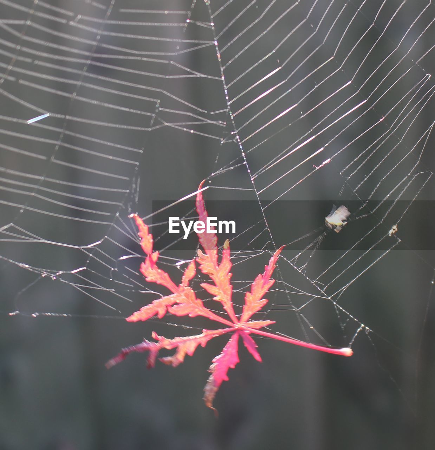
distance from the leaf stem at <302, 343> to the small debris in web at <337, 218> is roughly 1.4 in
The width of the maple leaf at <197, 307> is 1.8 in.
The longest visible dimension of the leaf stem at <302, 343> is 1.2 in.
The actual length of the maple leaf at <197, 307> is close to 2.7 in.
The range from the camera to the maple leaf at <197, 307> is 4.2 in.
